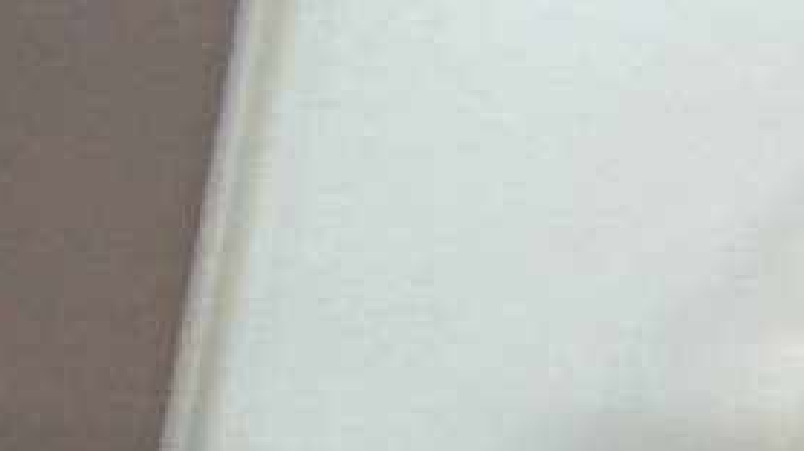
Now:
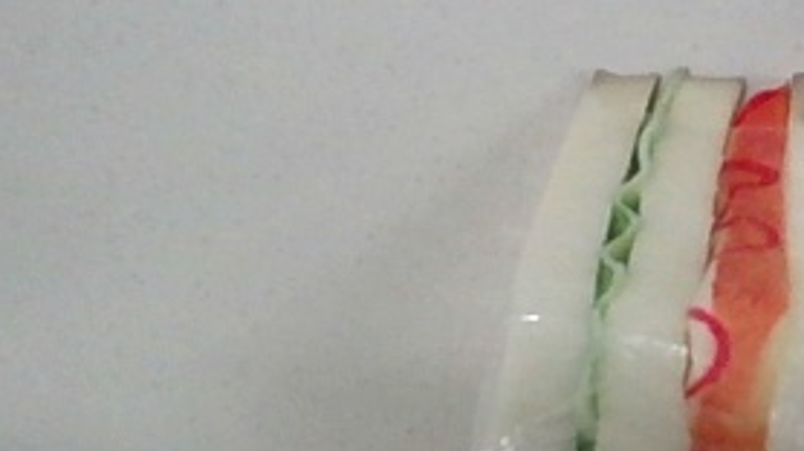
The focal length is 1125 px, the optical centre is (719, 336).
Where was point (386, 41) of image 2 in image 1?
[756, 109]
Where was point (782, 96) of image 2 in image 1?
out of view
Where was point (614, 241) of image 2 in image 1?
out of view
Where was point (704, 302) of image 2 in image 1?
out of view
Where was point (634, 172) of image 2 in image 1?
out of view
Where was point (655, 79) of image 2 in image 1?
out of view
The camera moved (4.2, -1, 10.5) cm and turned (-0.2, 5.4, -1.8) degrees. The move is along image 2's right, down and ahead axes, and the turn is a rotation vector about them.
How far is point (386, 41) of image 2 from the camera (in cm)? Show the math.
Same point in image 1: (756, 109)
Lens distortion: small
Corrected for the turn = (756, 109) rotated by (0.2, -5.4, 1.8) degrees = (657, 104)
Shift in x = 657 - 386 = 271 px
Pixels from centre = 657 - 719 = -62 px
Depth = (focal length × move right - pixels from centre × move ahead) / shift = (1125 × 4.2 - (-62) × 10.5) / 271 = (4725 - (-651)) / 271 = 5376 / 271 = 19.8 cm
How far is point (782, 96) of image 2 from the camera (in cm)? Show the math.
Same point in image 1: out of view, so can't triangulate
Estimated depth ≈ 19.0 cm
